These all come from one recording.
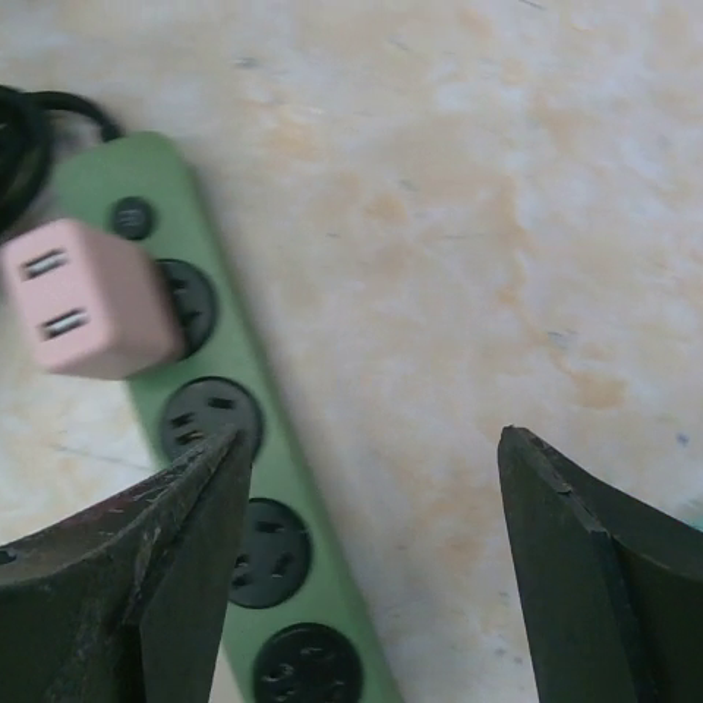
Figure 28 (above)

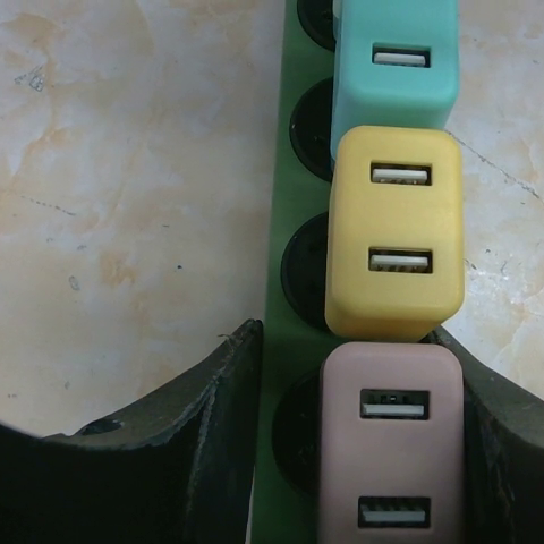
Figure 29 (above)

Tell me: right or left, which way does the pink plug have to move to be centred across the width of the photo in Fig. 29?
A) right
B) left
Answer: B
